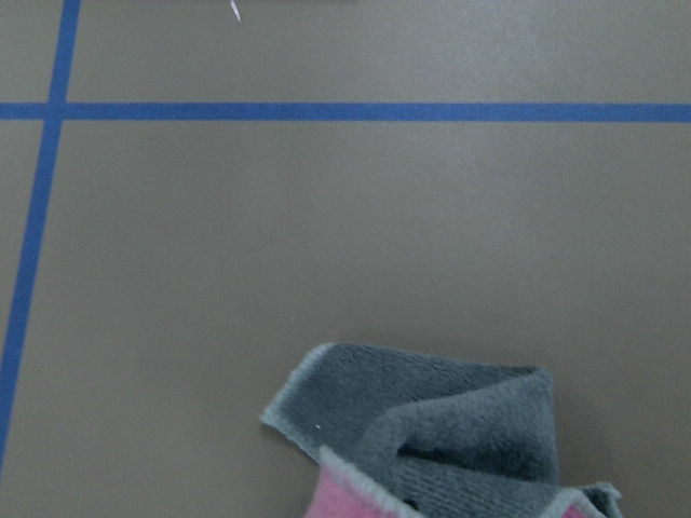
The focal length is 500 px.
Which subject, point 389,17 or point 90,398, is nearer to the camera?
point 90,398

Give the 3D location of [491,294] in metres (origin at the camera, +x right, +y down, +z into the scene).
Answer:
(0.068, 0.017, 0.234)

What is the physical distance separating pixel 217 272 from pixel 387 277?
0.271 feet

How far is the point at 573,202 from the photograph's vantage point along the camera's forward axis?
0.24 m

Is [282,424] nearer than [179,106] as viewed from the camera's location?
Yes

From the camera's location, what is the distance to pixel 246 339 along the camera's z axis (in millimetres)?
236

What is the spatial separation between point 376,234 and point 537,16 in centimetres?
14.4

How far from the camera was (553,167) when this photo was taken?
24.4 cm

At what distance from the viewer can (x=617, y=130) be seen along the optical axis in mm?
246

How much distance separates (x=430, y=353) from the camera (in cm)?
23.0

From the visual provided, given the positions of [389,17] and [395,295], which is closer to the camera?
[395,295]

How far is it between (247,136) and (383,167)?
0.07m

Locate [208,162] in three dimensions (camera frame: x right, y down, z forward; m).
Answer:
(-0.070, -0.049, 0.255)

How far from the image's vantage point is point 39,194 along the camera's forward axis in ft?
0.84

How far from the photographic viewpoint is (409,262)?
239mm

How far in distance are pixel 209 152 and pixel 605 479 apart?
0.786 feet

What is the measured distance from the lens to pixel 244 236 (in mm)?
246

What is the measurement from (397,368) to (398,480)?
52mm

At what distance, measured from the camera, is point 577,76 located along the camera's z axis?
0.830 ft

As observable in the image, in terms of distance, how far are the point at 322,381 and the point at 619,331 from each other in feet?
0.45

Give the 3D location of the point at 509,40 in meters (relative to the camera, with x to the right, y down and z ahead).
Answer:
(0.084, -0.113, 0.259)
